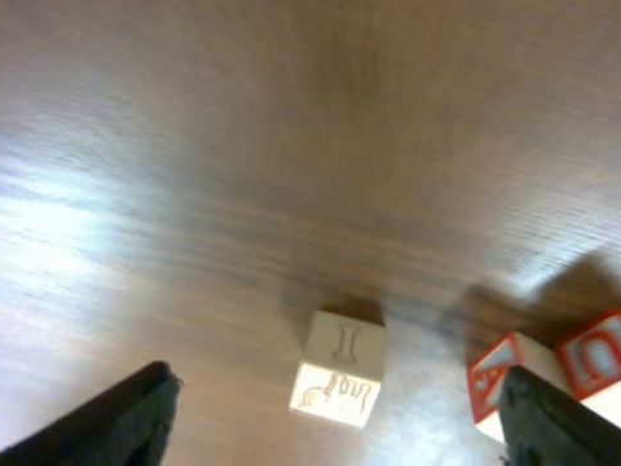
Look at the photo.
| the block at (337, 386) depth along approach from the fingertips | 0.045 metres. |
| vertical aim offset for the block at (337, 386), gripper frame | Down 0.044 metres. |
